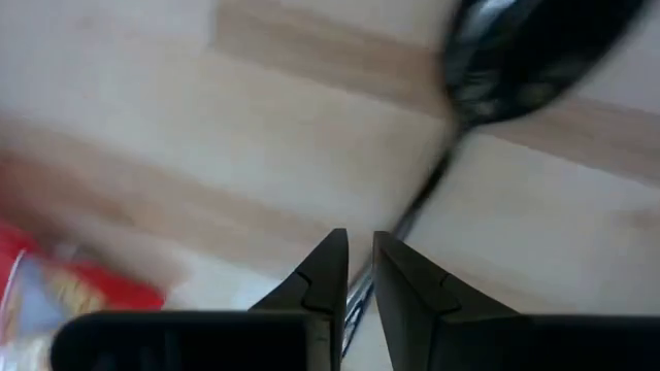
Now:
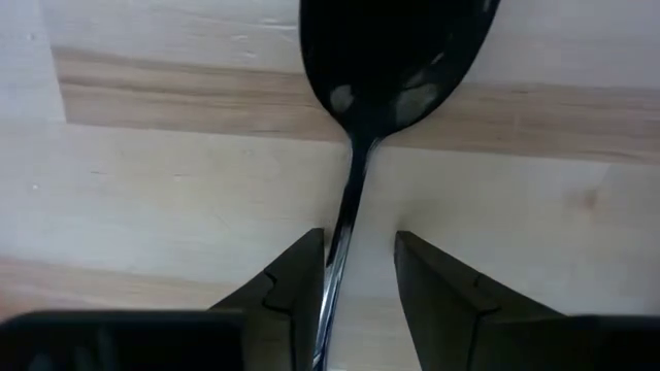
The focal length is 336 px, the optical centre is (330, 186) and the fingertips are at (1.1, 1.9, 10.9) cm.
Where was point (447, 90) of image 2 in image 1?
[554, 93]
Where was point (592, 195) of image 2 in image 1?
[641, 215]
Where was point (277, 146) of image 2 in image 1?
[388, 111]
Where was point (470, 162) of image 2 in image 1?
[547, 163]
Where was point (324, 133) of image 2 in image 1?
[430, 107]
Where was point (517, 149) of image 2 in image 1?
[591, 162]
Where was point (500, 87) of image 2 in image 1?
[597, 104]
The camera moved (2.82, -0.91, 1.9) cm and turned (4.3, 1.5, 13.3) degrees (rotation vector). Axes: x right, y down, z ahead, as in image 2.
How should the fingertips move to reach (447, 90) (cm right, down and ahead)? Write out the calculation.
Same point in image 1: (554, 93)
Lens distortion: small
Without the rotation = (554, 93) rotated by (-4.3, -1.5, -13.3) degrees = (513, 75)
Shift in x = 513 - 447 = 66 px
Pixels from centre = 513 - 330 = 183 px
Depth = (focal length · move right - pixels from centre · move ahead) / shift = (336 · 2.82 - 183 · 1.9) / 66 = (947.52 - 347.7) / 66 = 599.82 / 66 = 9.1 cm
Right of the camera = (x - centre x) · depth / focal length = (447 - 330) · 9.1 / 336 = 3.2 cm
Down from the camera = (y - centre y) · depth / focal length = (90 - 186) · 9.1 / 336 = -2.6 cm
Offset = (right, down, depth) - fingertips = (3.2, -2.6, 9.1) - (1.1, 1.9, 10.9) = (2.1, -4.5, -1.8) cm
Between the fingers? no
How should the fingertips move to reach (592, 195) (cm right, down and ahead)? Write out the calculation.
Same point in image 1: (641, 215)
Lens distortion: small
Without the rotation = (641, 215) rotated by (-4.3, -1.5, -13.3) degrees = (627, 169)
Shift in x = 627 - 592 = 35 px
Pixels from centre = 627 - 330 = 297 px
Depth = (focal length · move right - pixels from centre · move ahead) / shift = (336 · 2.82 - 297 · 1.9) / 35 = (947.52 - 564.3) / 35 = 383.22 / 35 = 10.9 cm
Right of the camera = (x - centre x) · depth / focal length = (592 - 330) · 10.9 / 336 = 8.5 cm
Down from the camera = (y - centre y) · depth / focal length = (195 - 186) · 10.9 / 336 = 0.3 cm
Offset = (right, down, depth) - fingertips = (8.5, 0.3, 10.9) - (1.1, 1.9, 10.9) = (7.4, -1.6, 0.0) cm
Between the fingers? no
